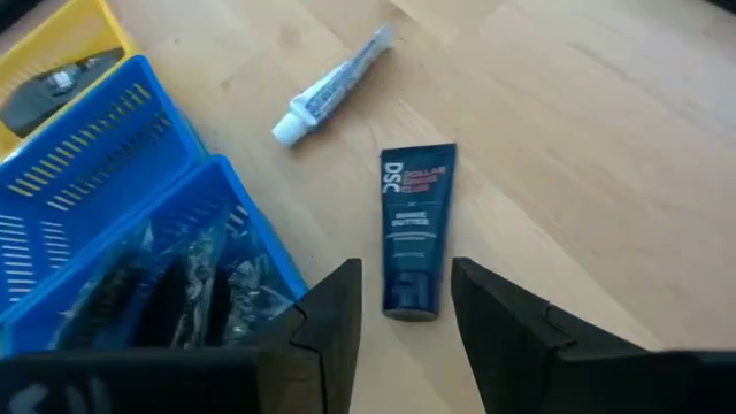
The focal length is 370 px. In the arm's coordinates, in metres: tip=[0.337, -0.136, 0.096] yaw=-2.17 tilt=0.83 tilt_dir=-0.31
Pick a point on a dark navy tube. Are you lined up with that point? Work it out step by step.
Dark navy tube: pixel (415, 228)
Going straight down, the gripper lands at: (438, 310)
Offset right in the image ≈ -0.009 m
Offset up in the image ≈ 0.041 m
Image right, in the arm's axes = (cos(yaw), sin(yaw)) = (cos(-2.17), sin(-2.17)) = (-0.564, -0.826)
Image up, in the arm's axes = (-sin(yaw), cos(yaw)) = (0.826, -0.564)
Move = offset right * image right + offset up * image up = -0.009 * (-0.564, -0.826) + 0.041 * (0.826, -0.564) = (0.039, -0.016) m
Target = tip + move = (0.337, -0.136) + (0.039, -0.016) = (0.376, -0.152) m
Distance to move = sqrt(0.039^2 + (-0.016)^2) = 0.042 m
Lined up (within 0.02 m)? 0.042 >= 0.02, so no
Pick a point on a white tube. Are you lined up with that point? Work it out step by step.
White tube: pixel (334, 84)
Going straight down, the gripper lands at: (438, 310)
Offset right in the image ≈ -0.054 m
Offset up in the image ≈ 0.139 m
Image right, in the arm's axes = (cos(yaw), sin(yaw)) = (cos(-2.17), sin(-2.17)) = (-0.564, -0.826)
Image up, in the arm's axes = (-sin(yaw), cos(yaw)) = (0.826, -0.564)
Move = offset right * image right + offset up * image up = -0.054 * (-0.564, -0.826) + 0.139 * (0.826, -0.564) = (0.145, -0.034) m
Target = tip + move = (0.337, -0.136) + (0.145, -0.034) = (0.482, -0.170) m
Distance to move = sqrt(0.145^2 + (-0.034)^2) = 0.149 m
Lined up (within 0.02 m)? 0.149 >= 0.02, so no
